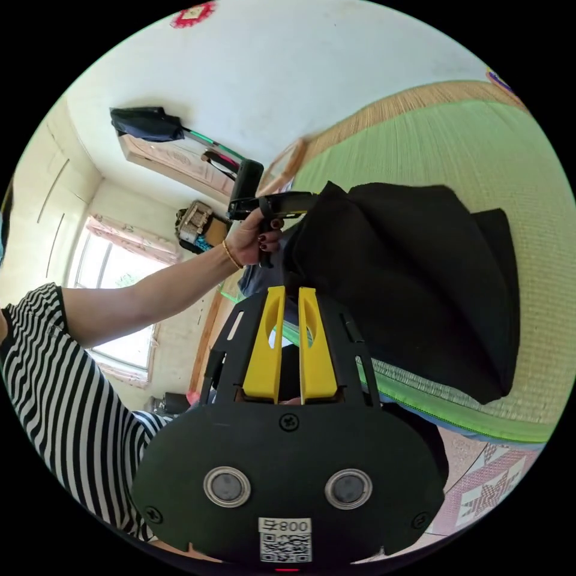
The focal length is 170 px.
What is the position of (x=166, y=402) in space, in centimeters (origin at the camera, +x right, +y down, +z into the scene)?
(-246.1, 218.7, 236.6)

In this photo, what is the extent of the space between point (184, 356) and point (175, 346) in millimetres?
277

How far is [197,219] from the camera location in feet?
6.88

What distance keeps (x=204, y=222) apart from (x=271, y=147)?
1622mm

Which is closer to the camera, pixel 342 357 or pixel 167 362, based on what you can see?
pixel 342 357

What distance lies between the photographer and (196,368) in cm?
301.7

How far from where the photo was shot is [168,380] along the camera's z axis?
272.9 centimetres

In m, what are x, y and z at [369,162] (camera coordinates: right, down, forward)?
(0.235, -0.383, 0.380)

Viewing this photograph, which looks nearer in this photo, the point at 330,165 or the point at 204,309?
the point at 330,165

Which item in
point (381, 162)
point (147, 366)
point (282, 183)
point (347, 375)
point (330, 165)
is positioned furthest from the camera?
point (147, 366)

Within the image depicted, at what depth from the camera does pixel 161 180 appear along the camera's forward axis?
5.543ft

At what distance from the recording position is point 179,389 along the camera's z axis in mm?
2846

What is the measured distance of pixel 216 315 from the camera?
315.4cm

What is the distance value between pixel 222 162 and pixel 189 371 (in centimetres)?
368.8

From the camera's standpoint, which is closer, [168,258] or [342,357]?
[342,357]

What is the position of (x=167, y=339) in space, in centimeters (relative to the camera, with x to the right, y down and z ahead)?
(-243.2, 93.4, 272.7)

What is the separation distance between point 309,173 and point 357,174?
0.34 m

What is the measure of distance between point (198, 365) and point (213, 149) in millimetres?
3626

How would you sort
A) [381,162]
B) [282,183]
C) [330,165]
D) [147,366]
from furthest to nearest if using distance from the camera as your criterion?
1. [147,366]
2. [282,183]
3. [330,165]
4. [381,162]

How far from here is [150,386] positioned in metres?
2.51

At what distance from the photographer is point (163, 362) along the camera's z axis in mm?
2686

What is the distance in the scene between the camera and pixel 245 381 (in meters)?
0.06

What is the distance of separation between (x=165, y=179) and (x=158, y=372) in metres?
3.52
